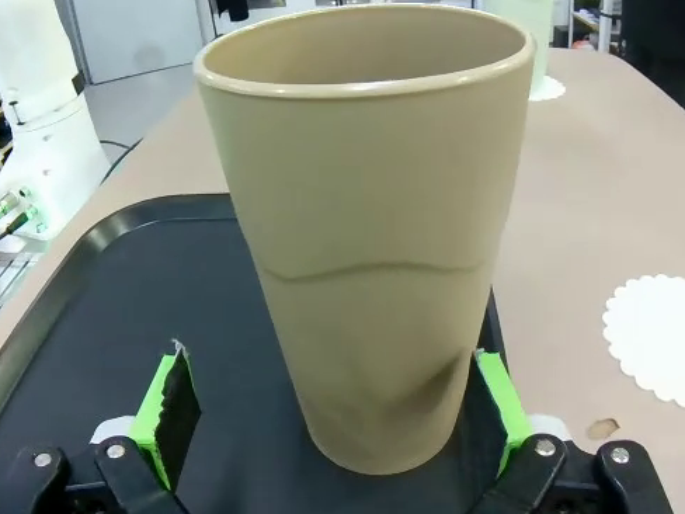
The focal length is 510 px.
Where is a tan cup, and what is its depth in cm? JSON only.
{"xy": [367, 122], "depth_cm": 9.2}
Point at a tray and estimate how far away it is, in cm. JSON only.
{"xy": [167, 260], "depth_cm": 31.3}
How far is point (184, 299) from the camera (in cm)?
27.9
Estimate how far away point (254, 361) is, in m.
0.24
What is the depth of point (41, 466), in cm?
8.2
